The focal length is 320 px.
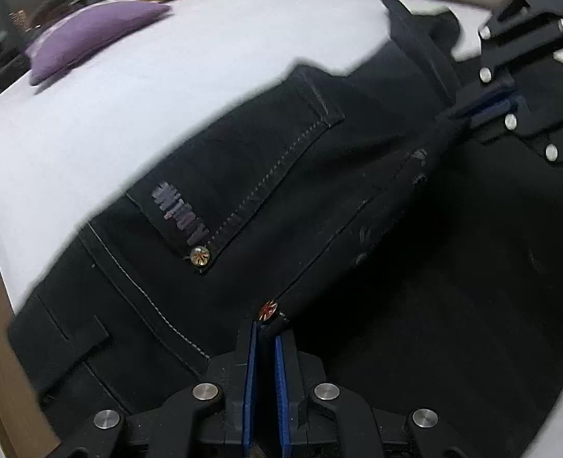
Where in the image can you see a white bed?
[150,69]

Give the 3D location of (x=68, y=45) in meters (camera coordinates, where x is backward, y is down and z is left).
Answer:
(-0.617, -0.516, 0.570)

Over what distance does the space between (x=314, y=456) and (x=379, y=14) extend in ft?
2.314

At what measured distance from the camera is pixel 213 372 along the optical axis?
0.267ft

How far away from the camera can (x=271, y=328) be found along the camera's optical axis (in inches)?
4.31

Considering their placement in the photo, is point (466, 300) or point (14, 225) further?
point (14, 225)

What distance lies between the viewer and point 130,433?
0.186ft

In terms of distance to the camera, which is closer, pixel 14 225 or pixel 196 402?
pixel 196 402

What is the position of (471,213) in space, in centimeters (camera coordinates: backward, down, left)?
(-17.8, -1.2, -12.1)

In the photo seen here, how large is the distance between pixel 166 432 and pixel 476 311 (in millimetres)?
159

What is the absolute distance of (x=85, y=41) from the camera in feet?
2.094

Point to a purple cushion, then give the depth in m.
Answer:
(93, 35), 0.647 m

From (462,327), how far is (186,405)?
0.461 ft

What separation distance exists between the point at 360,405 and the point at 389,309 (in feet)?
0.290

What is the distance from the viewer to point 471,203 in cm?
18.1

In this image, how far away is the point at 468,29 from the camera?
455 mm

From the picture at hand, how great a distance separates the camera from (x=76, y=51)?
2.067 feet

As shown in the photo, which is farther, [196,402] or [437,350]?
[437,350]

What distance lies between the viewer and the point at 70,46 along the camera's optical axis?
619 millimetres
